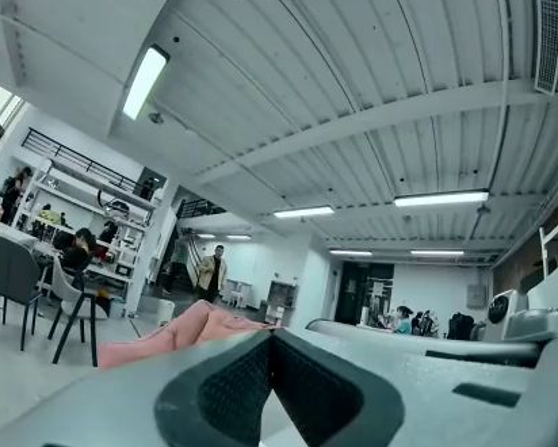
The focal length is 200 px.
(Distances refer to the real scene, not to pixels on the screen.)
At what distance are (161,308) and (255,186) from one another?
2.71 m

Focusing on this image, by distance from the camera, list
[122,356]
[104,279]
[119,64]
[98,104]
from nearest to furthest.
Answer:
[122,356] → [119,64] → [98,104] → [104,279]

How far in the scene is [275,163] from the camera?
3.13m

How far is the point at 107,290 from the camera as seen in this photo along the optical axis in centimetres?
266.5

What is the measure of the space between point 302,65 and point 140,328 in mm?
3617

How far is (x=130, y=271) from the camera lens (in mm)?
2775

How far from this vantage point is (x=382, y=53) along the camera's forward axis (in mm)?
1321

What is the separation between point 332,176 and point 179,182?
2807 mm

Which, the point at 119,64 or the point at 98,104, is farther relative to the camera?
the point at 98,104

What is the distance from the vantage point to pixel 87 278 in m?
2.54

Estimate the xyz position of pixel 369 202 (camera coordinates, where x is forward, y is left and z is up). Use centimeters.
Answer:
(371.9, -168.5, 39.5)

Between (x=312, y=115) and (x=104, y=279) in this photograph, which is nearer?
(x=312, y=115)

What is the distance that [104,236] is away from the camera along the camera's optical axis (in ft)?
8.27

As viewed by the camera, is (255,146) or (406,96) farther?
(255,146)

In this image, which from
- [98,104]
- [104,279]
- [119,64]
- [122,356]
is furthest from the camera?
[104,279]

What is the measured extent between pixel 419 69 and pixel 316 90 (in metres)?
0.95

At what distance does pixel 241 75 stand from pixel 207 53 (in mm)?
389

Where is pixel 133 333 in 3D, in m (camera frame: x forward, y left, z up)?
(2.054, 1.812, -1.392)

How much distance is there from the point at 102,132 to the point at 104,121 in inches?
9.09

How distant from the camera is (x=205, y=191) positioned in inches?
161.62

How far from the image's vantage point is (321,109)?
6.666ft

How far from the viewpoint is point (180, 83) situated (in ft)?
6.27

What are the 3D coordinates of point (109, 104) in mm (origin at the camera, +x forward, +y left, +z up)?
(2167, 2382, 1712)
